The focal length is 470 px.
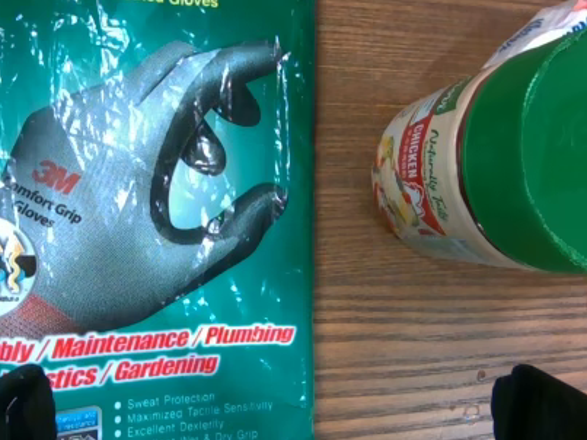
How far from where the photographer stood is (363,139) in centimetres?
19.5

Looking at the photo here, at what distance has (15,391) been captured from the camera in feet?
0.27

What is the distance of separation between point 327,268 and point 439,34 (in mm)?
112

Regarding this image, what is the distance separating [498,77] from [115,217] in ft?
0.41

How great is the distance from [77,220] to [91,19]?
6.5 centimetres

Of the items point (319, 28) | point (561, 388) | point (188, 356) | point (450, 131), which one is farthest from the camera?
point (319, 28)

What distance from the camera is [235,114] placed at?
16.5 centimetres

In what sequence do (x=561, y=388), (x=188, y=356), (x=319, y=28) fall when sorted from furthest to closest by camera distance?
(x=319, y=28) > (x=188, y=356) > (x=561, y=388)

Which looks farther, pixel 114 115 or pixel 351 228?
pixel 351 228

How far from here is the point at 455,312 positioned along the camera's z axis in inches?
8.11

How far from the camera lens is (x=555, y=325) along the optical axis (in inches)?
8.66

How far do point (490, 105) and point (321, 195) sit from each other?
0.08 m

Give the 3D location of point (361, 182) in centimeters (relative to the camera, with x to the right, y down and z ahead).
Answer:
(2.8, -1.5, 19.5)

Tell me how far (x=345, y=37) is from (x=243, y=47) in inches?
1.95

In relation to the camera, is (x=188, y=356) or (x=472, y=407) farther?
(x=472, y=407)

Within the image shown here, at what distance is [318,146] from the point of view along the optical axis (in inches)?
7.47

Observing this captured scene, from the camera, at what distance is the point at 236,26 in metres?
0.16

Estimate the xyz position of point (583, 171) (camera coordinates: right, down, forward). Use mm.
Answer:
(74, -12, 121)

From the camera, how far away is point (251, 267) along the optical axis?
16.7 cm

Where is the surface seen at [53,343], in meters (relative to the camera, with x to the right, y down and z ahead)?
(-0.076, 0.039, 0.147)

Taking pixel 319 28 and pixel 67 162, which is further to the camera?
pixel 319 28

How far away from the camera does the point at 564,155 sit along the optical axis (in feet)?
0.39

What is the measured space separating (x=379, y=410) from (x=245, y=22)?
6.31 inches
